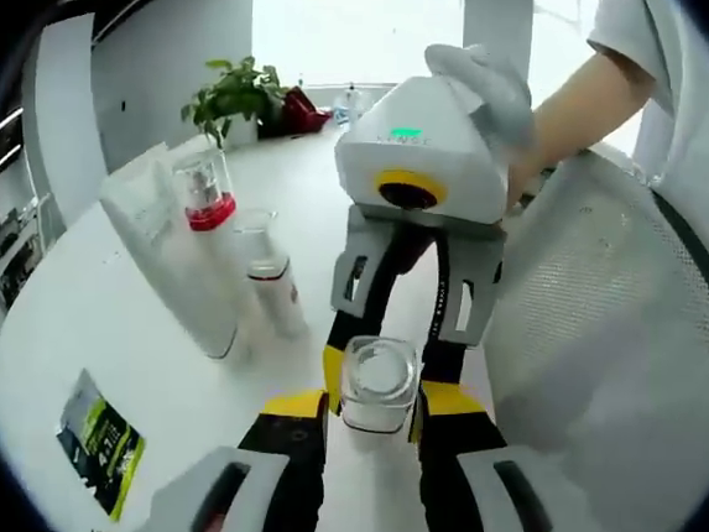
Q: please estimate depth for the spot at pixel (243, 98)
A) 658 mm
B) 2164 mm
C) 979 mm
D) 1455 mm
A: A)
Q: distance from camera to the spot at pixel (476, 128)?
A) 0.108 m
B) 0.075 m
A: B)
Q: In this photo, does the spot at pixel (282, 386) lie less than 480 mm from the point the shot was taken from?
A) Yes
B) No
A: A)
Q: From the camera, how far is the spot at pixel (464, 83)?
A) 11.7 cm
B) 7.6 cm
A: B)
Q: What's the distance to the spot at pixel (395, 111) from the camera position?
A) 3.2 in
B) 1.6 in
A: A)
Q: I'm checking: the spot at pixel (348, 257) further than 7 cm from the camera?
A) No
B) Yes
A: B)
